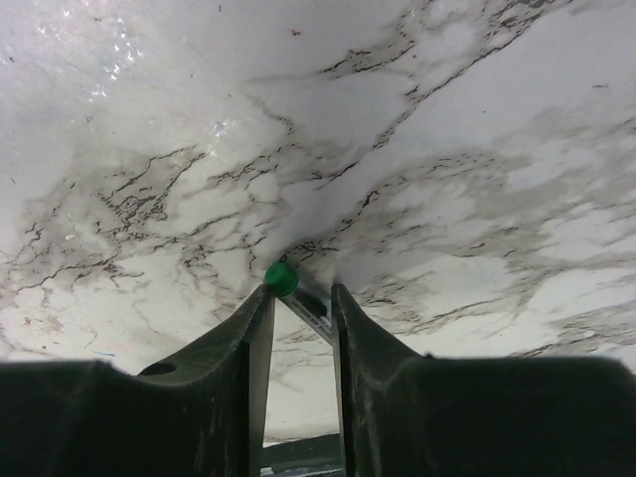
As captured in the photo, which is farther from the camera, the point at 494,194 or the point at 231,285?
the point at 231,285

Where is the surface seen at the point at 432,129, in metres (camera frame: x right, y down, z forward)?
(0.029, -0.029, 0.101)

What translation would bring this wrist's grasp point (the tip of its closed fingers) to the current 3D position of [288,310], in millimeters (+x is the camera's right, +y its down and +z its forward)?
(-7, 9, 10)

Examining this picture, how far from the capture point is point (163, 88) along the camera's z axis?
0.311ft

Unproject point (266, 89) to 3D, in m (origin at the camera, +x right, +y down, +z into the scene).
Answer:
(-0.013, -0.037, 0.095)

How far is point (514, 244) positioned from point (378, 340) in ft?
0.23

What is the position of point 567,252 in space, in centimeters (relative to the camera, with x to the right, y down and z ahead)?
(8.5, 0.4, 13.3)

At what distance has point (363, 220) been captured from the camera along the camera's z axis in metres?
0.12

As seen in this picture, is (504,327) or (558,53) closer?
(558,53)

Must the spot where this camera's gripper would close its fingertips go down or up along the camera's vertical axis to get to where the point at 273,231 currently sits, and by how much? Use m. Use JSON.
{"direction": "up", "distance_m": 0.023}

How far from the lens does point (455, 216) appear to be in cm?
12.2

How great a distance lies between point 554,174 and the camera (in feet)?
0.36

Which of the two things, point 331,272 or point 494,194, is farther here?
point 331,272

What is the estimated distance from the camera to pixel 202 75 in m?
0.09

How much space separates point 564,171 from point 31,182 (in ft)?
0.51

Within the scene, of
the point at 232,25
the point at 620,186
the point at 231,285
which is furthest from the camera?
the point at 231,285

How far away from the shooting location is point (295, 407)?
229 mm

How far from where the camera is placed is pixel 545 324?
0.16 metres

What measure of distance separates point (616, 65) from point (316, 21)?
0.07m

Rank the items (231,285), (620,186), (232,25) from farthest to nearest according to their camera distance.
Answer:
1. (231,285)
2. (620,186)
3. (232,25)

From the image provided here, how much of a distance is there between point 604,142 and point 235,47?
0.10m

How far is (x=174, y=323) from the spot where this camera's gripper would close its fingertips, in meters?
0.06

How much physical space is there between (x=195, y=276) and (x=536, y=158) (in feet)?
0.39

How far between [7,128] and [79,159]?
0.02 meters

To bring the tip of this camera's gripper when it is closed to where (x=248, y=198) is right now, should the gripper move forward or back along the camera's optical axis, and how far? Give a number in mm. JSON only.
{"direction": "back", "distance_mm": 31}

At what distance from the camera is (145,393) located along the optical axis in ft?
0.14

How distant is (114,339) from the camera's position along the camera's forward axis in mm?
179
